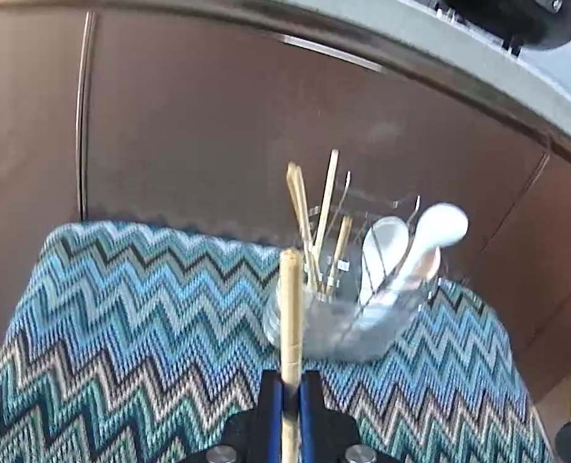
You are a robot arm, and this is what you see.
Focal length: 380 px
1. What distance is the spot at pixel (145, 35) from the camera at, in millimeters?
about 331 mm
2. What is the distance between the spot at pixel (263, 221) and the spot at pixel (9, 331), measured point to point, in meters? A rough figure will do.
about 0.32 m
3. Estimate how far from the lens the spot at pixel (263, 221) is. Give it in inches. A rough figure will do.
about 19 in
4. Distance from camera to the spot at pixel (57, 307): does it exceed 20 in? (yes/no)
no
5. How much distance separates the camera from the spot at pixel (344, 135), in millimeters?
about 411 mm
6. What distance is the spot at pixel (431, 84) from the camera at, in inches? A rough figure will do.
about 15 in
